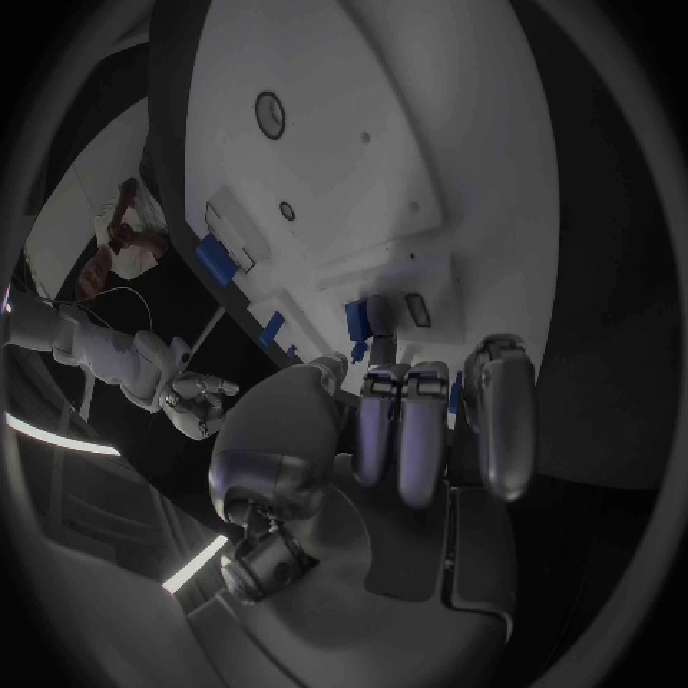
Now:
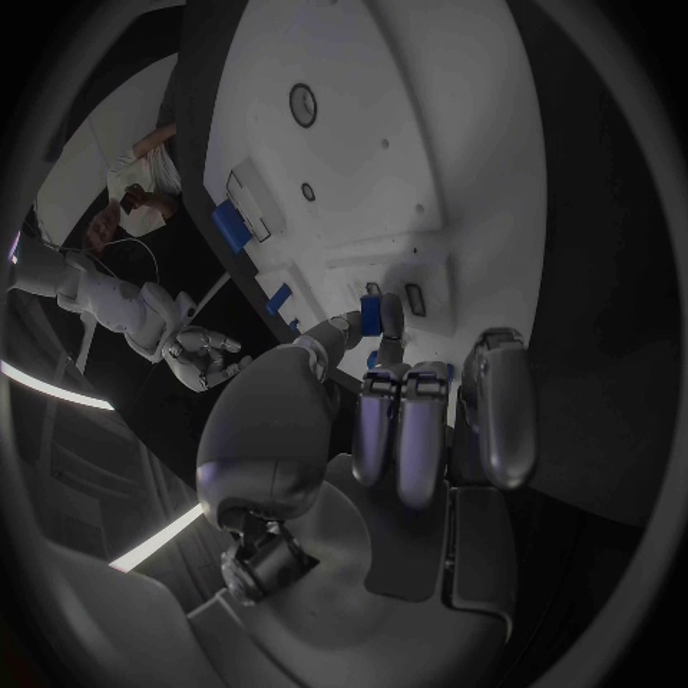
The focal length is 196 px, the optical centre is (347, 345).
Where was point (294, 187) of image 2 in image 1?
[273, 207]
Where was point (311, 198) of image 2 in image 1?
[291, 217]
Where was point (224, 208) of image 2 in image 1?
[207, 242]
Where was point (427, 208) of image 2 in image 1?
[423, 204]
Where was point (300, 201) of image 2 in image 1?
[280, 222]
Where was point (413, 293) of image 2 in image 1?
[414, 303]
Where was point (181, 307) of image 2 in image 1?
[175, 353]
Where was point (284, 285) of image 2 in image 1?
[276, 314]
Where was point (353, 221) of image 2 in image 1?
[339, 234]
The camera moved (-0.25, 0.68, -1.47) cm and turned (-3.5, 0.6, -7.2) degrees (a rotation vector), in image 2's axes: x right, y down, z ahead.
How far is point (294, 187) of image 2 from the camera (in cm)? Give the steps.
Match in image 1: (273, 207)
Lens distortion: too large to triangulate
Depth by eye ~ 12.9 cm
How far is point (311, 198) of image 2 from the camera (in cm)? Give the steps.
Match in image 1: (291, 217)
Lens distortion: too large to triangulate
Depth by eye ~ 12.7 cm
